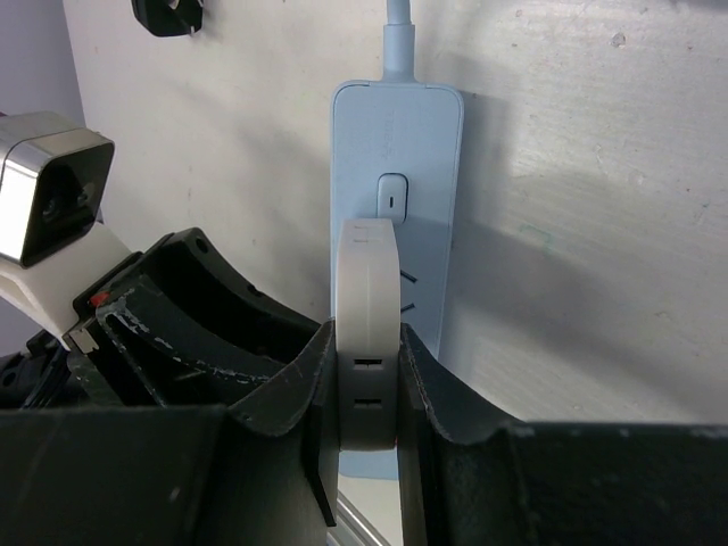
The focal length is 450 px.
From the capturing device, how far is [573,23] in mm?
132

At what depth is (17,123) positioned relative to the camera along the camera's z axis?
14.2 centimetres

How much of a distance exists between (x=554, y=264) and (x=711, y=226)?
1.83 inches

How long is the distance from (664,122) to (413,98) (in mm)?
70

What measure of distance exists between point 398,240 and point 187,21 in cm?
21.2

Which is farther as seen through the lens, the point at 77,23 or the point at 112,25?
the point at 77,23

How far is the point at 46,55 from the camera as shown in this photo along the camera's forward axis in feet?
1.590

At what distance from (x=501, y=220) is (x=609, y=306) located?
0.048 meters

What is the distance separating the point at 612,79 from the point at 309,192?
0.155 metres

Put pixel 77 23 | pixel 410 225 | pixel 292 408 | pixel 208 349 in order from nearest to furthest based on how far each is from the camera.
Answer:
pixel 292 408 → pixel 410 225 → pixel 208 349 → pixel 77 23

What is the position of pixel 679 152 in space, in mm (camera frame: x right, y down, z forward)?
(85, -35, 123)

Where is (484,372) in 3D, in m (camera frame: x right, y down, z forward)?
(0.047, 0.039, 0.191)

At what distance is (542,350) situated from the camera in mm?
169

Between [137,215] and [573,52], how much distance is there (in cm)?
45.2

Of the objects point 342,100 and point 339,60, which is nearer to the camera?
point 342,100

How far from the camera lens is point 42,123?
15.0 centimetres

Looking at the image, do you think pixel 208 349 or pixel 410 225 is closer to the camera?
pixel 410 225

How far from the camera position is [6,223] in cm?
14.3

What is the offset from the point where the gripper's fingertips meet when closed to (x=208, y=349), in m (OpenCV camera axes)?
(-0.060, 0.008, 0.018)

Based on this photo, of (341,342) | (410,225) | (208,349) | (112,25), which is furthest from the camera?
(112,25)

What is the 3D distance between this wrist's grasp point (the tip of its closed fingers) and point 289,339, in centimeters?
7.7

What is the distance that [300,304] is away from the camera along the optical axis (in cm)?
28.1

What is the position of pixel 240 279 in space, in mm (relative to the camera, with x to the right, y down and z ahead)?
(-65, 0, 219)

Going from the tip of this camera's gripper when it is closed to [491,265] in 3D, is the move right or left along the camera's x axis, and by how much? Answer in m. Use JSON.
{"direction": "right", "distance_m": 0.047}

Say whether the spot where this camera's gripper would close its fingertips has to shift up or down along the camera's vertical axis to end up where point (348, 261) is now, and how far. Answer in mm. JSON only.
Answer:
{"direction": "up", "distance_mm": 23}

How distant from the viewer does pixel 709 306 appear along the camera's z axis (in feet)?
0.419

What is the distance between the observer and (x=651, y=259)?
5.31 inches
